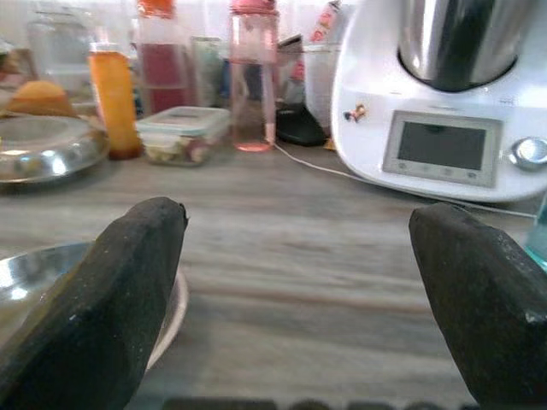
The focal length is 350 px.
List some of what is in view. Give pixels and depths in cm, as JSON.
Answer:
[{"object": "steel bowl", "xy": [26, 273], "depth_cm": 24.2}]

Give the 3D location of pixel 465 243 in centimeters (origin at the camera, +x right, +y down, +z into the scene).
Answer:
(4.2, 1.0, 7.4)

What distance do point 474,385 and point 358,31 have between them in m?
0.509

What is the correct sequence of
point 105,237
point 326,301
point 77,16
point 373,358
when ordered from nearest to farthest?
1. point 105,237
2. point 373,358
3. point 326,301
4. point 77,16

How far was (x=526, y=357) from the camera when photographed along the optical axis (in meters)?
0.057

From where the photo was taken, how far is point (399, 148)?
1.378 ft

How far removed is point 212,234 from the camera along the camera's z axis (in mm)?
342

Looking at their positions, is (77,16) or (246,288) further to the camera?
(77,16)

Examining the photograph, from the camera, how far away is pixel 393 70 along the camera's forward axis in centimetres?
46.0

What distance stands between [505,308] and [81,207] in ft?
1.366

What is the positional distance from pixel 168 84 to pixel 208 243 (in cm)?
42.9

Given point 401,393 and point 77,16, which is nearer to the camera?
point 401,393

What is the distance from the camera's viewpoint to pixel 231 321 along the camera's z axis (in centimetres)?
23.7

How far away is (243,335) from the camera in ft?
0.744

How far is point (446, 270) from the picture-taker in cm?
8.0

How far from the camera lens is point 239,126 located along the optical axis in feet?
1.945

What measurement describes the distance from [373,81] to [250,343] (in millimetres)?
378

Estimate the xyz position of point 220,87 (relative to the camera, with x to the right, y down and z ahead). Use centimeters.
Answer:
(-10.5, -22.9, 70.6)
